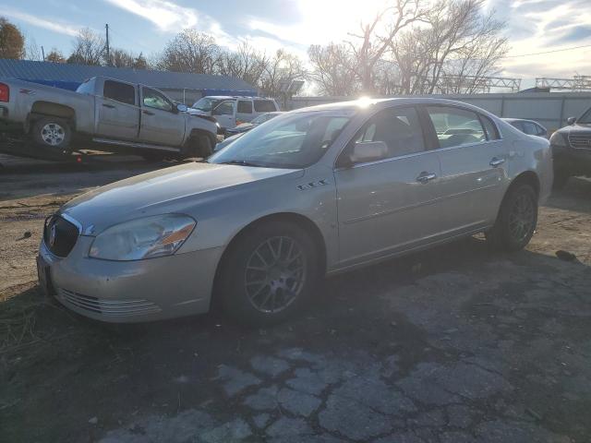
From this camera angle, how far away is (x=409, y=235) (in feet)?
13.7

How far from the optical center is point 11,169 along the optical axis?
11.2 m

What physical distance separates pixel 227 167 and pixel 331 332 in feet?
4.95

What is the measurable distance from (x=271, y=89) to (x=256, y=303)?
62.1 m

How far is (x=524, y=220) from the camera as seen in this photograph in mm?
5215

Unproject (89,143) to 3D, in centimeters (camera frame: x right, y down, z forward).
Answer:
(-449, -170, 1110)

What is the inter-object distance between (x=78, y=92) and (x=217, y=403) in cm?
1013

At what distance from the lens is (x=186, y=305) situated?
312cm

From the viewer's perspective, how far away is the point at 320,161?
12.2ft

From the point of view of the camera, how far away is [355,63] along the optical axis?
46844 mm

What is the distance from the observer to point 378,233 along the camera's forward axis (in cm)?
393

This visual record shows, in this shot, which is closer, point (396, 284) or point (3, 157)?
point (396, 284)

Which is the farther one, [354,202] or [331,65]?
[331,65]

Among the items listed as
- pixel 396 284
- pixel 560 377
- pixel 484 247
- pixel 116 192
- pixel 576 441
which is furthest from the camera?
pixel 484 247

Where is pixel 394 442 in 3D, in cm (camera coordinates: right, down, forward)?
(45, 99, 229)

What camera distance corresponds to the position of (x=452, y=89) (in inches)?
1966

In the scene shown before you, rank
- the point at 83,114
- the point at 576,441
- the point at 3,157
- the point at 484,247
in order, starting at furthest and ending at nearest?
1. the point at 3,157
2. the point at 83,114
3. the point at 484,247
4. the point at 576,441

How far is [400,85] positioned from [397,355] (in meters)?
48.0

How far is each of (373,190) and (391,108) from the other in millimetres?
842

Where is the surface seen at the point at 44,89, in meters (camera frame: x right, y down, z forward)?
(-4.98, -2.63, 10.12)

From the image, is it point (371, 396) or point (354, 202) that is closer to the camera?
point (371, 396)

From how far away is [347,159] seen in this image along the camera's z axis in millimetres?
3781

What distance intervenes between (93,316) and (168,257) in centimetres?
58
